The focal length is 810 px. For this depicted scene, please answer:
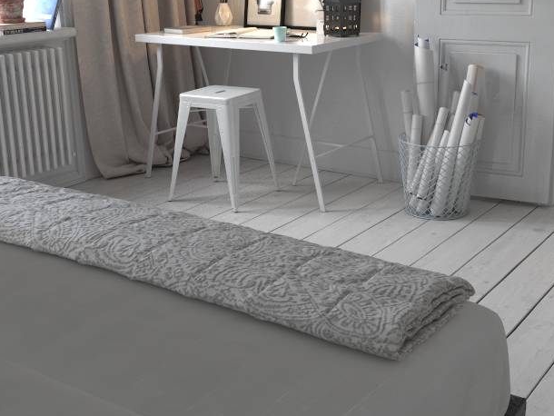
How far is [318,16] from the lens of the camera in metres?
4.16

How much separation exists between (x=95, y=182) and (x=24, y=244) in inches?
103

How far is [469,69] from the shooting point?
3.63 meters

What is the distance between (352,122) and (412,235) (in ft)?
3.46

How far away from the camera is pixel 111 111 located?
4.31m

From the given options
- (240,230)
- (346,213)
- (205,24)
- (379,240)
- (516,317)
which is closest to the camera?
(240,230)

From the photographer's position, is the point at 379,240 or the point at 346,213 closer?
the point at 379,240

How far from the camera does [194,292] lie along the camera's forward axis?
1509 mm

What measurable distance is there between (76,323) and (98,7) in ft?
9.83

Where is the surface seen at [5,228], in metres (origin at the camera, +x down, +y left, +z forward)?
(0.05, 0.61, 1.83)

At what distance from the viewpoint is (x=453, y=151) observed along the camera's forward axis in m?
3.49

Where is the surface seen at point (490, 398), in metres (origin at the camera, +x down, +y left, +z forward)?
(0.33, -0.37, 1.41)

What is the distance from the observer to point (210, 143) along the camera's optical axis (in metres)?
4.19

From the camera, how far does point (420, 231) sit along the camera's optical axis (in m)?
3.49

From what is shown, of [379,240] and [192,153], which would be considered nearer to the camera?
[379,240]

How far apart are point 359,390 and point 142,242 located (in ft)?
2.04

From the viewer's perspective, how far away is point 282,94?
4.53 m

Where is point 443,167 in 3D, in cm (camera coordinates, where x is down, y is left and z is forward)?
(-18, -75, 359)

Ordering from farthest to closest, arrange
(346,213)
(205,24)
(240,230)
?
(205,24), (346,213), (240,230)

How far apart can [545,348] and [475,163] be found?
131 centimetres

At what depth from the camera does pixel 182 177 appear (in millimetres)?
4405

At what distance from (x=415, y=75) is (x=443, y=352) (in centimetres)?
265
